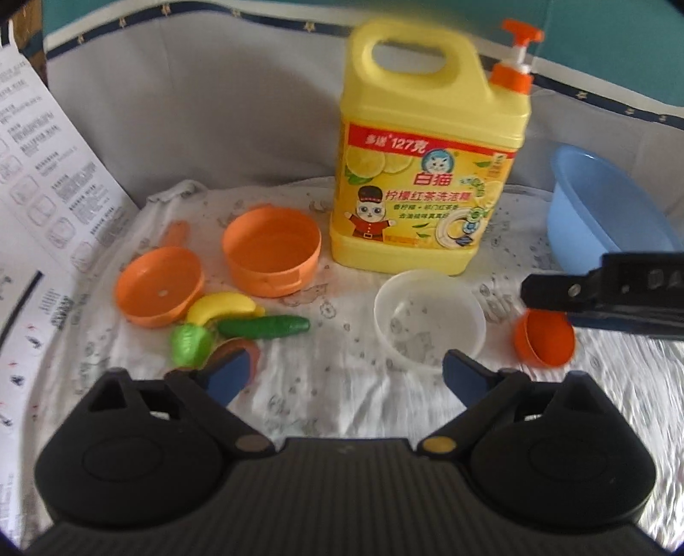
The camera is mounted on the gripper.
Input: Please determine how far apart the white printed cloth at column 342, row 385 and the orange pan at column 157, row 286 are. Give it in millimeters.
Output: roughly 200 mm
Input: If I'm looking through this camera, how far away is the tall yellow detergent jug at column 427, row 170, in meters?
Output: roughly 0.232 m
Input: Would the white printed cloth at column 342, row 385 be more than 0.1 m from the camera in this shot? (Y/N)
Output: Y
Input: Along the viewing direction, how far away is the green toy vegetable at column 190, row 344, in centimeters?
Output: roughly 21.6 cm
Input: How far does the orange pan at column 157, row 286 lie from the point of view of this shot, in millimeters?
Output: roughly 275 mm
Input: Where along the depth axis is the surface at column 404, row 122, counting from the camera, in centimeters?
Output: roughly 20.6 cm
